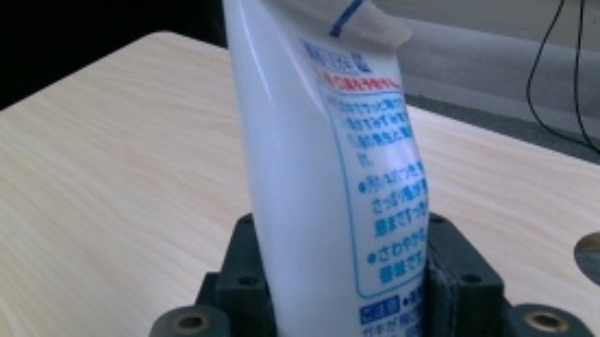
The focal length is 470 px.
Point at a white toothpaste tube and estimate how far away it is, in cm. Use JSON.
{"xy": [333, 164], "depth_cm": 7.6}
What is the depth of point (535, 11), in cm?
121.6
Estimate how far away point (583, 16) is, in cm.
115.9
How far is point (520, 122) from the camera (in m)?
1.426
